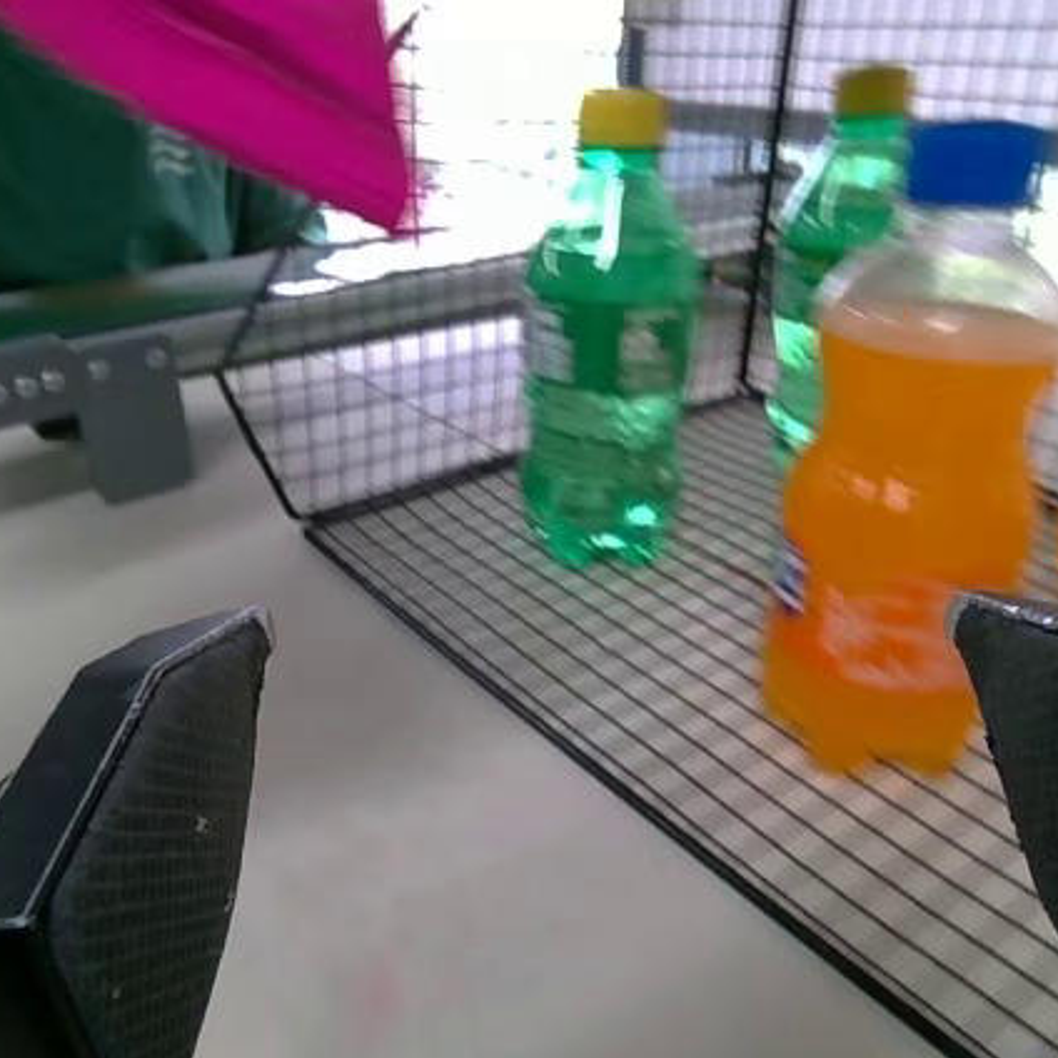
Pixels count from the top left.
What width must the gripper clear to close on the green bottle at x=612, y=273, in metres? 0.057 m
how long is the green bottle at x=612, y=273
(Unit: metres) 0.158 m
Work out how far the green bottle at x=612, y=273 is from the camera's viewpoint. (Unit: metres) 0.317 m
